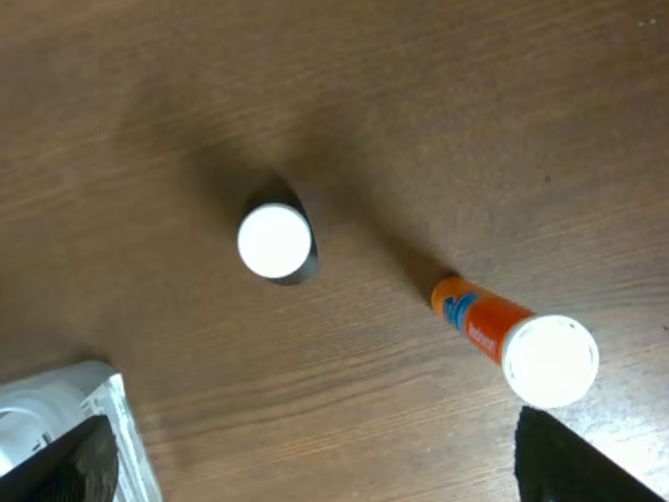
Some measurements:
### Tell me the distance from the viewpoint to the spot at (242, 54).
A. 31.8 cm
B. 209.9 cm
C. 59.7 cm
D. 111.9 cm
A

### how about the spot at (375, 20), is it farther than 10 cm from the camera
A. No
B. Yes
B

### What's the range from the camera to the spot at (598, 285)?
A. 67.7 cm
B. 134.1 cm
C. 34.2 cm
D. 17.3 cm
C

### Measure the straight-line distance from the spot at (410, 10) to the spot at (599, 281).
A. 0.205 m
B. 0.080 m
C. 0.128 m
A

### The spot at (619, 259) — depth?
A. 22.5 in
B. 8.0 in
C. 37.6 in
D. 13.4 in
D

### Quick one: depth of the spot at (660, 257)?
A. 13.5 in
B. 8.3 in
A

